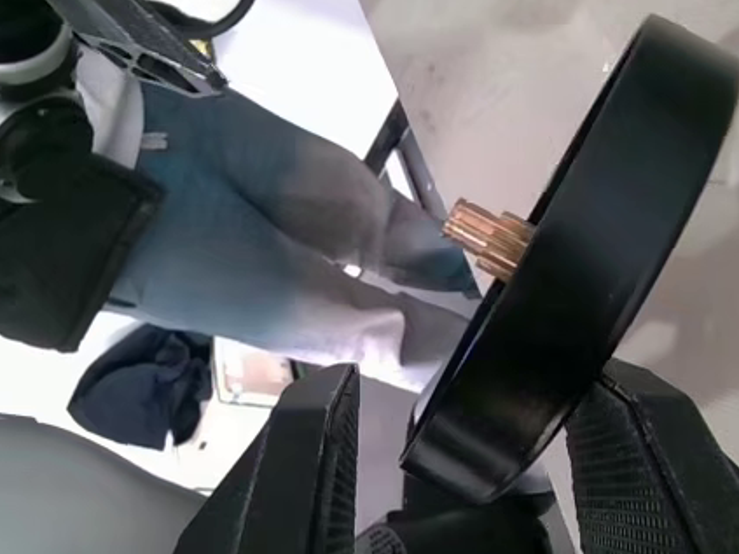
### Find the distance between the spot at pixel [542, 121] and the camera.
(1) 300 millimeters
(2) 199 millimeters
2

### I want to know how far the spot at pixel [580, 46] is from the spot at pixel [710, 547].
(1) 59 millimeters
(2) 160 millimeters
(3) 98 millimeters
2

### Tell me the distance between the spot at pixel [460, 394] and the spot at pixel [140, 6].
(1) 63 millimeters
(2) 130 millimeters
2

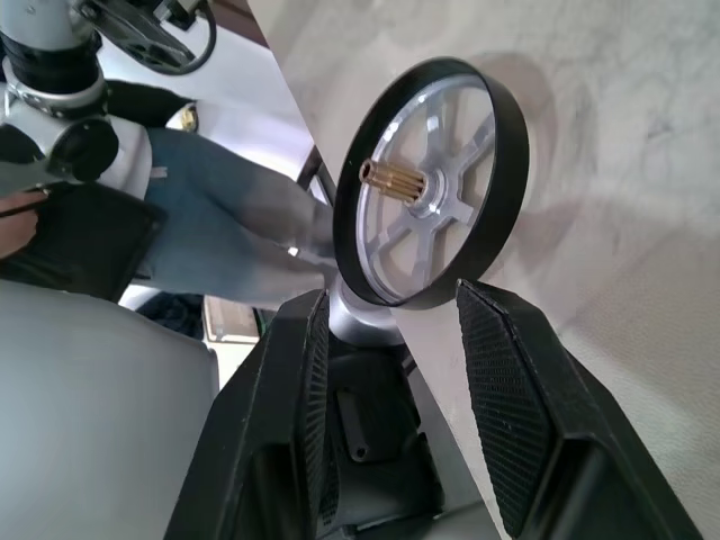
### Find the distance between the spot at pixel [150, 188] and the camera.
(1) 2040 millimeters
(2) 939 millimeters
(3) 432 millimeters
2

### I want to know how far the spot at pixel [683, 141] is from the spot at pixel [588, 77].
(1) 71 millimeters
(2) 37 millimeters
(3) 133 millimeters
2

### Tell me the distance between the spot at pixel [467, 356] and the spot at pixel [489, 281].
(1) 38 millimeters
(2) 60 millimeters
2

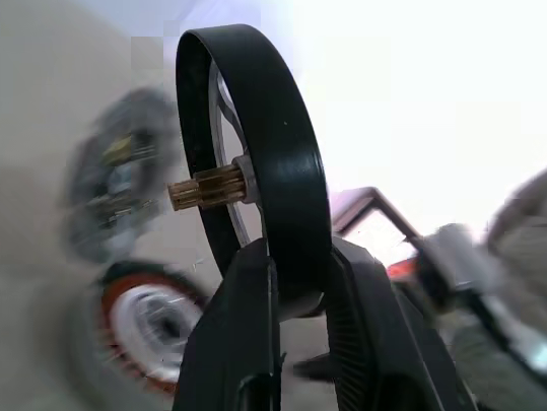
### Find the distance between the spot at pixel [103, 332] and the camera.
(1) 186 millimeters
(2) 111 millimeters
1

### I want to know how far the spot at pixel [139, 321] is from the spot at pixel [288, 265].
(1) 70 millimeters
(2) 332 millimeters
(3) 32 millimeters
(4) 153 millimeters
4

### Tell me the distance between the spot at pixel [375, 328] and the spot at pixel [103, 332].
(1) 75 millimeters
(2) 162 millimeters
2

